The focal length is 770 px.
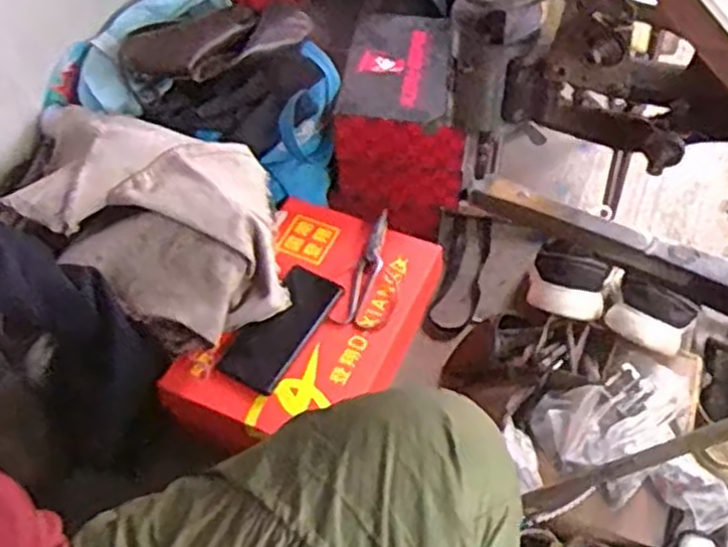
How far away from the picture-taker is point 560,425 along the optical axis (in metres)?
0.79

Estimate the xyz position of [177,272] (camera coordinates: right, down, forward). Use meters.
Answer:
(-0.190, -0.001, 0.779)

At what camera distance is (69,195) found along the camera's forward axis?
77.1 cm

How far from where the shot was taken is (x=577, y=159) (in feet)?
3.66

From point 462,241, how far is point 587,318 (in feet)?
0.76

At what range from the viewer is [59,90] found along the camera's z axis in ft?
3.03

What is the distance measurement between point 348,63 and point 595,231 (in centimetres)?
48.6

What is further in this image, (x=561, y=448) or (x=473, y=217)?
(x=473, y=217)

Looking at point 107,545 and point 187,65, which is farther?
point 187,65

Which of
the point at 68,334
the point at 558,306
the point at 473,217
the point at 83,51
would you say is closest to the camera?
the point at 68,334

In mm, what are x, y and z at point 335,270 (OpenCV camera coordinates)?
(-32, -3, 866)

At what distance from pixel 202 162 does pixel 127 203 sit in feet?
0.29

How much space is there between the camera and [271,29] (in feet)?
2.96

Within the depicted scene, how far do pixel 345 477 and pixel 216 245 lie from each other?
397 millimetres

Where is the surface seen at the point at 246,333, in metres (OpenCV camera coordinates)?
(-0.126, 0.064, 0.822)

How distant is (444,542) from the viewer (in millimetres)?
424

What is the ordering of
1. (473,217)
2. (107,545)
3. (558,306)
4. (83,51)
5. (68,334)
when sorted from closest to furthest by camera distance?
(107,545), (68,334), (558,306), (83,51), (473,217)

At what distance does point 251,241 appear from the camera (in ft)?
2.56

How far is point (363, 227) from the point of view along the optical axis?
0.91 meters

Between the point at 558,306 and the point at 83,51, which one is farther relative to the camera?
the point at 83,51

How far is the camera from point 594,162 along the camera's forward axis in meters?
1.10

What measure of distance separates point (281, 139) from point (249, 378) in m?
0.28

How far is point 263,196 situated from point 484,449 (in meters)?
0.50
